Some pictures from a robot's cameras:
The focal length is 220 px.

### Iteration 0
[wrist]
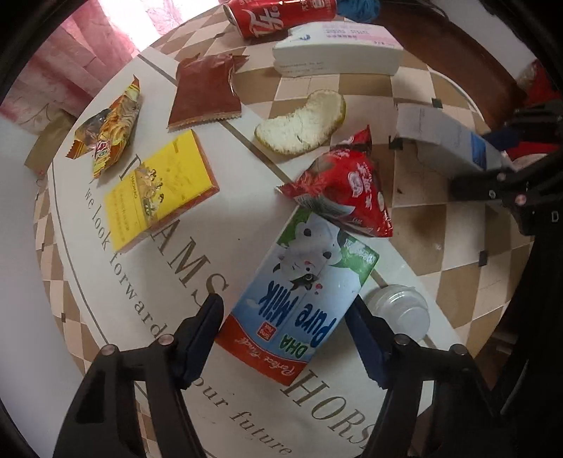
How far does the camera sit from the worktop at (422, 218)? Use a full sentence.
Looking through the camera, the worktop at (422, 218) is about 11.9 centimeters away.
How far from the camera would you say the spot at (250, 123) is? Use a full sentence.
Looking through the camera, the spot at (250, 123) is about 13.7 centimeters away.
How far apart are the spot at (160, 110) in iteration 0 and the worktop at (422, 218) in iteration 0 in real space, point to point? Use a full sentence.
The distance separating the spot at (160, 110) in iteration 0 and the worktop at (422, 218) in iteration 0 is roughly 23.1 centimeters.
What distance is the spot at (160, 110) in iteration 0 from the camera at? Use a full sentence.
The camera depth at the spot at (160, 110) in iteration 0 is 14.9 centimeters.

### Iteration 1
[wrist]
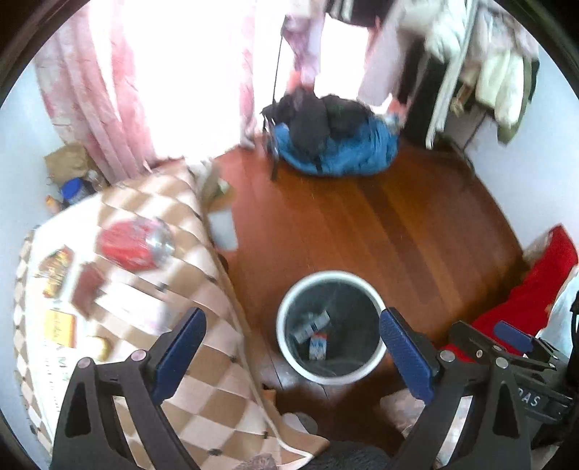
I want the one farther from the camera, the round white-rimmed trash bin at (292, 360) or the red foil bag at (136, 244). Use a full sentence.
Seen from the camera, of the round white-rimmed trash bin at (292, 360) and the red foil bag at (136, 244) the further one is the round white-rimmed trash bin.
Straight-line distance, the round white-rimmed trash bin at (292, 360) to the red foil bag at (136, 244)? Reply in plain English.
Straight-line distance, the round white-rimmed trash bin at (292, 360) to the red foil bag at (136, 244): 34.7 centimeters.
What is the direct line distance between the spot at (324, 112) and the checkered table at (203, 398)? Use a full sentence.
The spot at (324, 112) and the checkered table at (203, 398) are 96.7 centimeters apart.
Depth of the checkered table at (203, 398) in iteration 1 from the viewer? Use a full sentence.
Relative to the camera, the checkered table at (203, 398) in iteration 1 sits at a depth of 21.6 centimeters.
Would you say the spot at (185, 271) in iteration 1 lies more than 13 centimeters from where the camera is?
Yes
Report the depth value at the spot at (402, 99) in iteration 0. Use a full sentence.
The spot at (402, 99) in iteration 0 appears at a camera distance of 12.9 centimeters.
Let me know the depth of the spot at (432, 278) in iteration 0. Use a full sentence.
The z-distance from the camera to the spot at (432, 278) in iteration 0 is 11.4 centimeters.
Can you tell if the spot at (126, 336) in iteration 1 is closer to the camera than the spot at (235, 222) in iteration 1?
Yes
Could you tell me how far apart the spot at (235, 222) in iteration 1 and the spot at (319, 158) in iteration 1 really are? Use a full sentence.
Taking depth into account, the spot at (235, 222) in iteration 1 and the spot at (319, 158) in iteration 1 are 43.1 centimeters apart.
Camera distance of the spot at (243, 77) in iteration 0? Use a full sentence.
The z-distance from the camera to the spot at (243, 77) in iteration 0 is 14.3 centimeters.
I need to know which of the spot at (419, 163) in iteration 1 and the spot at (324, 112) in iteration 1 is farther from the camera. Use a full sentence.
Of the spot at (419, 163) in iteration 1 and the spot at (324, 112) in iteration 1, the camera is farther from the spot at (419, 163) in iteration 1.
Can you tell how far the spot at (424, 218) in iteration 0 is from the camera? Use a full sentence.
The distance between the camera and the spot at (424, 218) in iteration 0 comes out to 11.9 centimeters.
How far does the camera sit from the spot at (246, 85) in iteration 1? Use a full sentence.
The distance from the camera to the spot at (246, 85) in iteration 1 is 74.2 centimeters.
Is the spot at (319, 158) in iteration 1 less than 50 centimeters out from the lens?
No
